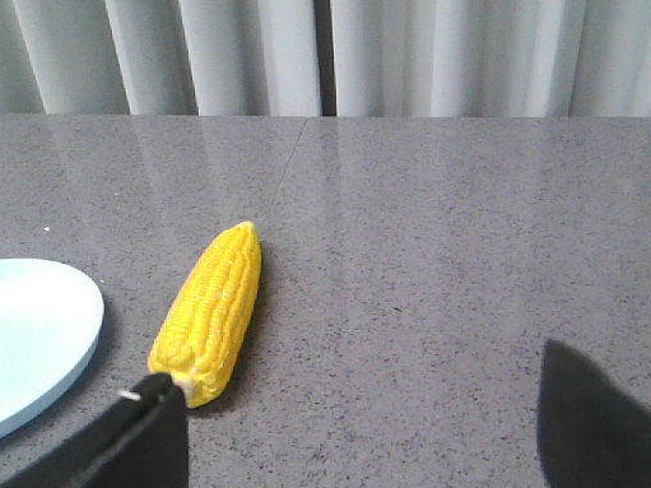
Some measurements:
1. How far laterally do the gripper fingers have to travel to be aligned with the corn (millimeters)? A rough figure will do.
left: 93
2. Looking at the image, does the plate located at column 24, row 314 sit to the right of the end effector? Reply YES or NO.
NO
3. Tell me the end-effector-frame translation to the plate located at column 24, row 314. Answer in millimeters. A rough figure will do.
left: 240, down: 136, forward: 305
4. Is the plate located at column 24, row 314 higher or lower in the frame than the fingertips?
higher
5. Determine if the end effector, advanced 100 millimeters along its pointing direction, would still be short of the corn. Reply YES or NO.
YES
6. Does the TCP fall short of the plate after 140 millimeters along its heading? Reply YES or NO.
YES
